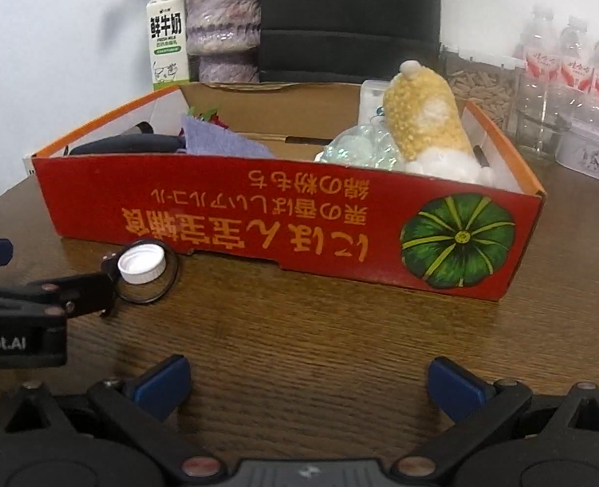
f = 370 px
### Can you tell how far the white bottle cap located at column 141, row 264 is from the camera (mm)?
209

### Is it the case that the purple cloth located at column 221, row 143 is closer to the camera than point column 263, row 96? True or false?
True

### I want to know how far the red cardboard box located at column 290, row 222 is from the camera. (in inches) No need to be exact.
8

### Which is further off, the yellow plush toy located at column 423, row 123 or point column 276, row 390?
yellow plush toy located at column 423, row 123

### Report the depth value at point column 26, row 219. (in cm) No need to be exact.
29

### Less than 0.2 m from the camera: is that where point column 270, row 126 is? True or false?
False

